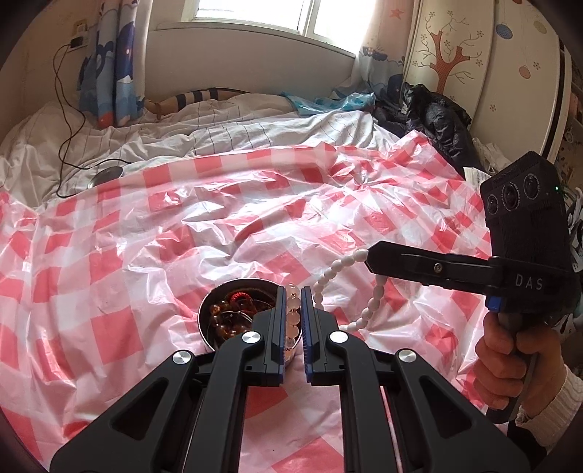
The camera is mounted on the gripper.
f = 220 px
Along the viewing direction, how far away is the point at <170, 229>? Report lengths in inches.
12.0 inches
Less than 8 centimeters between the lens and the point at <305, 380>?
no
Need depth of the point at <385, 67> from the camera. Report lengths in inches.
36.6 inches
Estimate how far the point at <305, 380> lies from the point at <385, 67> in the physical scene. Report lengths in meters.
1.446 meters
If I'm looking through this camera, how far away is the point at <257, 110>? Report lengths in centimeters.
78.4 centimeters
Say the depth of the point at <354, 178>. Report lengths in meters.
0.557 meters
